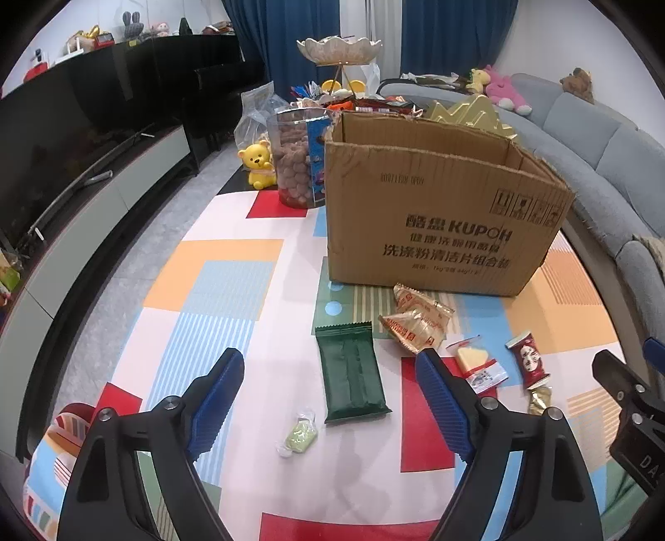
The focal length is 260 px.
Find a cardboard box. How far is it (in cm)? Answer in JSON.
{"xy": [430, 205], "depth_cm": 18.5}
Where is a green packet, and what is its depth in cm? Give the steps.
Location: (352, 380)
Endpoints: (322, 375), (378, 367)
Span in the image = sqrt((378 - 322)**2 + (375 - 367)**2) = 57 px
Real span ~ 4.8 cm
Distance = focal length * real span / span in the image = 260 * 4.8 / 57 = 21.9 cm
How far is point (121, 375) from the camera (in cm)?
20.7
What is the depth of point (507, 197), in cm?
16.3
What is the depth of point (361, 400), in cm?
18.9
